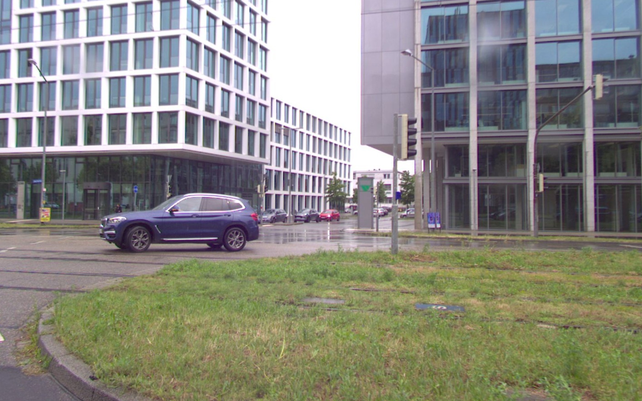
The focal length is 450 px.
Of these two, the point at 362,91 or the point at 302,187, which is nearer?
the point at 362,91

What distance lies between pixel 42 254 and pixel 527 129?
3377 cm

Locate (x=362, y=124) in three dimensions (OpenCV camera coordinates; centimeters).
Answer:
(338, -617, 3792)

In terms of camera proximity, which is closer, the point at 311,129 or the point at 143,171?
the point at 143,171

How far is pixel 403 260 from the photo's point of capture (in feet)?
35.7

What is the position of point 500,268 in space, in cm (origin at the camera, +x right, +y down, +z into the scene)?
(389, 144, 1028)

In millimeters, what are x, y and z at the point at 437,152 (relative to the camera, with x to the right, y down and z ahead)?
(10419, -4299, 41738)

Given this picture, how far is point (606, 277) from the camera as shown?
9.30 meters

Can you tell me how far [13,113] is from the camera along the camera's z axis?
42.4 meters

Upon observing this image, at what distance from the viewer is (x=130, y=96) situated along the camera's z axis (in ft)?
133

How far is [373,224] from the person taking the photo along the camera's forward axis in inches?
1459

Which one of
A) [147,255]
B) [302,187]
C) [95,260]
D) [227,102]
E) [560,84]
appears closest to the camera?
[95,260]

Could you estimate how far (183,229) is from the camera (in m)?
12.5

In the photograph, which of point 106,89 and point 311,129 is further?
point 311,129

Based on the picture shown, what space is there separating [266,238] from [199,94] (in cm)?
3171

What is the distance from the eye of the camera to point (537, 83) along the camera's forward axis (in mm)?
35036

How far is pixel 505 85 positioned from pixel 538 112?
3.13m

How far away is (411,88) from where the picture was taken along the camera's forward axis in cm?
3727

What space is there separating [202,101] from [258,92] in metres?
11.1

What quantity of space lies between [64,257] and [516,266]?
10782 millimetres

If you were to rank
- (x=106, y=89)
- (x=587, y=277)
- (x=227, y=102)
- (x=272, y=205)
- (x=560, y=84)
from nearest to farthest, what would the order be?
(x=587, y=277)
(x=560, y=84)
(x=106, y=89)
(x=227, y=102)
(x=272, y=205)

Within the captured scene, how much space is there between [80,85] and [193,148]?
41.9ft

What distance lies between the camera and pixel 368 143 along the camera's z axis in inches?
1487
